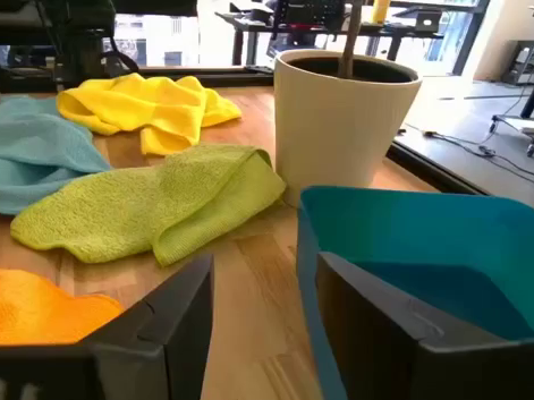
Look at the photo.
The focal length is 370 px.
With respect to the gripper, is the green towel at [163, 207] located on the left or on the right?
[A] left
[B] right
[A] left
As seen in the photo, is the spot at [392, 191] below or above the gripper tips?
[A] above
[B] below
[A] above
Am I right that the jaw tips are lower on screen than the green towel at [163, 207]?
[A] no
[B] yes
[B] yes
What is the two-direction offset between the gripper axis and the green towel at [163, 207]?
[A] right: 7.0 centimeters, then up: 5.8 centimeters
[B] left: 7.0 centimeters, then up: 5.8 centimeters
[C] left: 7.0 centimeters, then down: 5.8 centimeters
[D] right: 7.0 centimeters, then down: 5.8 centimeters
[C] left: 7.0 centimeters, then down: 5.8 centimeters
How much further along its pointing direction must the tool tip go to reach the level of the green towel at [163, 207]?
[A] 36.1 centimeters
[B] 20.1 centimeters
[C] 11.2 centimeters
[B] 20.1 centimeters
